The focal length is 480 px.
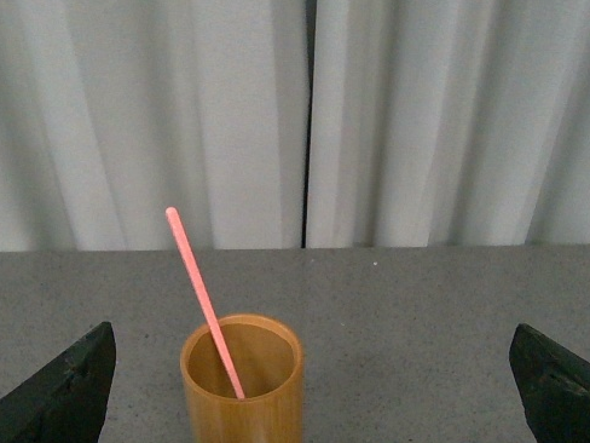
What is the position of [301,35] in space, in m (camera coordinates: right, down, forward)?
(0.007, -0.212, 0.554)

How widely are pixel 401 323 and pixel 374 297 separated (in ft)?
0.172

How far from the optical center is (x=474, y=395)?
17.55 inches

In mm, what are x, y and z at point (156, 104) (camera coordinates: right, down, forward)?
(-169, -143, 580)

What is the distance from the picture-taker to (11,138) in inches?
23.40

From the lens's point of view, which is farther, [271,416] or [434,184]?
[434,184]

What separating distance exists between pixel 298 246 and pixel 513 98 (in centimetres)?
33.1

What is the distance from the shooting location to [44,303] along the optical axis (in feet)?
1.793

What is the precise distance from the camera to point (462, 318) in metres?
0.542

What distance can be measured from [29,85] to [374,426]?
21.17 inches

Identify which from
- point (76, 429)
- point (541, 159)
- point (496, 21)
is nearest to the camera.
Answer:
point (76, 429)

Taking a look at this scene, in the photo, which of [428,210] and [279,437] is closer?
[279,437]

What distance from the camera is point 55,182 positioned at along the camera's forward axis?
25.31 inches

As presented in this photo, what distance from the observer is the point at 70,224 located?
2.123 feet

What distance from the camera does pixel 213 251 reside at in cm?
65.5

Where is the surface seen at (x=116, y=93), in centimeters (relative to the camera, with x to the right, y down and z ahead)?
(-20.7, -14.8, 54.8)

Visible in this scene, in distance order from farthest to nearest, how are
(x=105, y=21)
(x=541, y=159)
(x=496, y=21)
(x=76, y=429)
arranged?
(x=541, y=159)
(x=496, y=21)
(x=105, y=21)
(x=76, y=429)

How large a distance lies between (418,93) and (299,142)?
154 mm

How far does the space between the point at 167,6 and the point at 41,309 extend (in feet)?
1.236

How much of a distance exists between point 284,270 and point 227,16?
30.6 cm

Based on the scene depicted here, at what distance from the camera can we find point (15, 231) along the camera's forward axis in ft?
2.103

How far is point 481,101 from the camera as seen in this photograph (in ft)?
2.032
